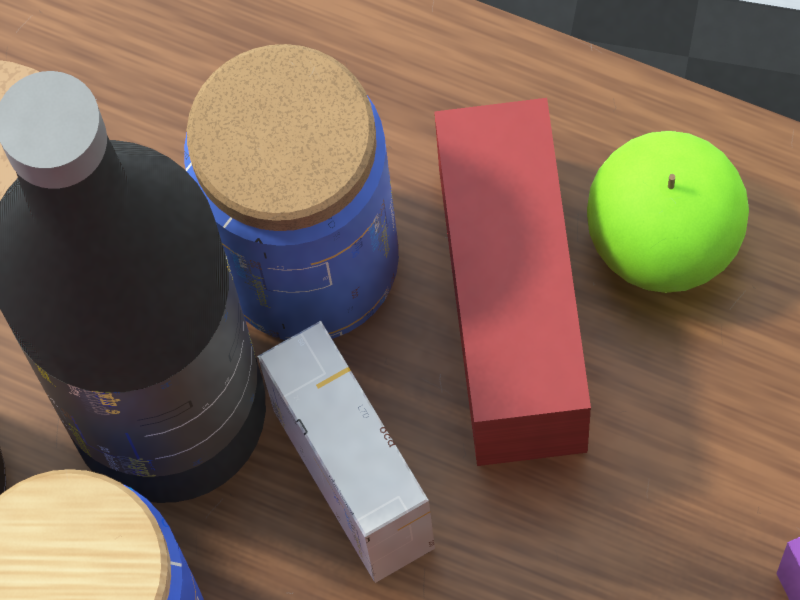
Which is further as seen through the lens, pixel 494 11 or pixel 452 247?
pixel 494 11

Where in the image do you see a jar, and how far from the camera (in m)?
(296, 188), 1.020 m

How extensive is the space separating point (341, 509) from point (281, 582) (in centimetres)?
5.4

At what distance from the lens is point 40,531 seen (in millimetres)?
1012

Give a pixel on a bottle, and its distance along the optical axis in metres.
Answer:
[123,298], 0.936 metres

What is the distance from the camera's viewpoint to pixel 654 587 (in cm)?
111.5

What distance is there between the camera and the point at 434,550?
1.12 m

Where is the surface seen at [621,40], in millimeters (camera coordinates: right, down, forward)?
(88, -103, 1186)

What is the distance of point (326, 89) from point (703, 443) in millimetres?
214

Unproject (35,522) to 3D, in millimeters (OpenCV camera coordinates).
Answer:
(-124, 76, 1013)

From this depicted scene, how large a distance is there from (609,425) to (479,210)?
0.335 feet

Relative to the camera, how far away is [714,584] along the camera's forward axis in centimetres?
111.4

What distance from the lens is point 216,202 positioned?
3.372 feet

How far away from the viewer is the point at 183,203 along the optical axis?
951mm

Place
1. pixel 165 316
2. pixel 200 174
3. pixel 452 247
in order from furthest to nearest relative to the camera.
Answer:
pixel 452 247 → pixel 200 174 → pixel 165 316

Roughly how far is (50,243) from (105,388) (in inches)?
3.28

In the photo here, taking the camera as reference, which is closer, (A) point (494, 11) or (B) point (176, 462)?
(B) point (176, 462)

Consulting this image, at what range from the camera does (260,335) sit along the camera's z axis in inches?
45.34

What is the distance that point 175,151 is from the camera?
1.18m
